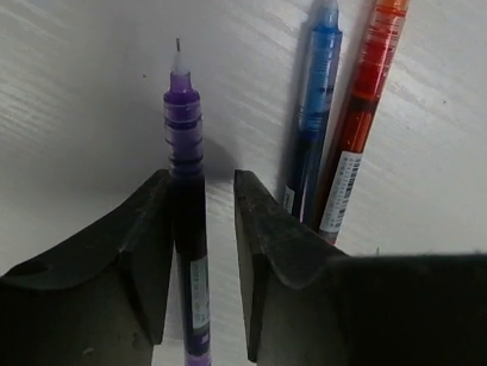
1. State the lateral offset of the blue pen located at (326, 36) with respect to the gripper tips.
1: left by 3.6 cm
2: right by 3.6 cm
2
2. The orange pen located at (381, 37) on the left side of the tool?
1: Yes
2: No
2
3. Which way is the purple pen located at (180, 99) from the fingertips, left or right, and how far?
Left by 0.6 cm.
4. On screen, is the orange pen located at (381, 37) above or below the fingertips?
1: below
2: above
2
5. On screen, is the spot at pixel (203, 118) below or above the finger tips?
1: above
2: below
1
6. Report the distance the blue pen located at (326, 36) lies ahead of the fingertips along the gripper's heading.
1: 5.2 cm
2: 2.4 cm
2
